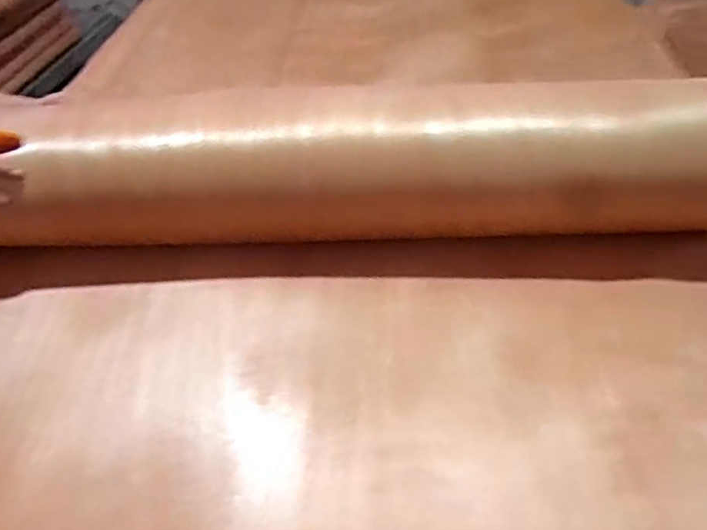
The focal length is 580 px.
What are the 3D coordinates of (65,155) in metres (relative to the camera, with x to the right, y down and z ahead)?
(-0.365, -0.139, 0.731)

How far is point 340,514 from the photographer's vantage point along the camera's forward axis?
59.4 cm

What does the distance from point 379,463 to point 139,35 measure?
1210 mm

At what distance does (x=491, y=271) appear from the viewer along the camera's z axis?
1.051 metres

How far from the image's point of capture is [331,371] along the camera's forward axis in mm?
723

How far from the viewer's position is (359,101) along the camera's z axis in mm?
833

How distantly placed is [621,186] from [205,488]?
0.691 meters

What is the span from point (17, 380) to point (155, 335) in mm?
167

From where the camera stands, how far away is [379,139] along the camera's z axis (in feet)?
2.642

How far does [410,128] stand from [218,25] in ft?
2.766

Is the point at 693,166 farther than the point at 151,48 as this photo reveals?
No

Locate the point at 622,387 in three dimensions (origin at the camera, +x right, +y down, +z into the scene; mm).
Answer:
(325, 149, 715)

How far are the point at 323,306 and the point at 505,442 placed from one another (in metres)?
0.290

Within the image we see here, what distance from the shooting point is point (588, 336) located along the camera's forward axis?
784 mm

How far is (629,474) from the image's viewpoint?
63.8 cm

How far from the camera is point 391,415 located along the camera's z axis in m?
0.685

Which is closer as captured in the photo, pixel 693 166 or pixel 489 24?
pixel 693 166

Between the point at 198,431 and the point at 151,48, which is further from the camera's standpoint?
the point at 151,48

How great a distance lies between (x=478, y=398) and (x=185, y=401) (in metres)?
0.350

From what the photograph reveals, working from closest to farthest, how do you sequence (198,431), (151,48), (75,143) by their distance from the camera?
1. (198,431)
2. (75,143)
3. (151,48)

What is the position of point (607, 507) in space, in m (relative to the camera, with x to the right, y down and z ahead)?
(0.264, 0.253, 0.612)

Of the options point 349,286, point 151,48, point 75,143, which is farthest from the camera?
point 151,48

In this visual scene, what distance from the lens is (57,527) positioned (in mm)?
585
